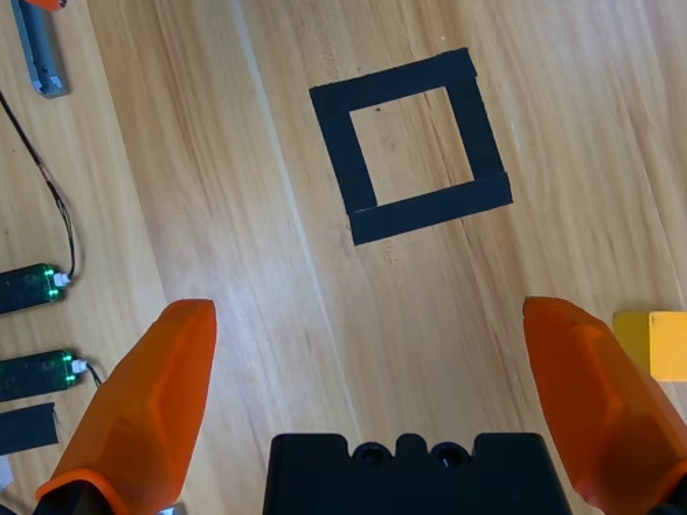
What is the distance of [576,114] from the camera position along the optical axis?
1.114ft

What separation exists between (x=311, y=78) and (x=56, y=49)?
158 mm

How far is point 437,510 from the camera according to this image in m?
0.069

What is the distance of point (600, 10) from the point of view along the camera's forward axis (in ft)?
1.136

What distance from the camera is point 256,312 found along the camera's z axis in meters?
0.325

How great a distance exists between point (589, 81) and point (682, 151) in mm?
74

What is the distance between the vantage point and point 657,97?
341 mm

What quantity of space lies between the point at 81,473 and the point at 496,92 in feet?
1.057

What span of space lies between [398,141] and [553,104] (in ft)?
0.331

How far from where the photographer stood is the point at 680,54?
34.4cm

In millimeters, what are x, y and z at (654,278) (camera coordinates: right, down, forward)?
(195, 13, 330)

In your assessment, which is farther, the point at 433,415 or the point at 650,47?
the point at 650,47

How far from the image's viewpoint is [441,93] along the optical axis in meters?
0.339

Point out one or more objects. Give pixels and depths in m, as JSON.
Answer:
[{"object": "metal strip", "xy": [37, 49], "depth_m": 0.324}, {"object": "black tape square", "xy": [433, 211], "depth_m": 0.332}, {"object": "yellow cube", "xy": [686, 344], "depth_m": 0.287}]

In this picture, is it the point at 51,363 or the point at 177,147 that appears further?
the point at 177,147

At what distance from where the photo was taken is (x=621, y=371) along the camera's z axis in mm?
106

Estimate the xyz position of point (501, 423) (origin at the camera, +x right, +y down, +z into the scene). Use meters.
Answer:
(0.096, 0.101, 0.320)
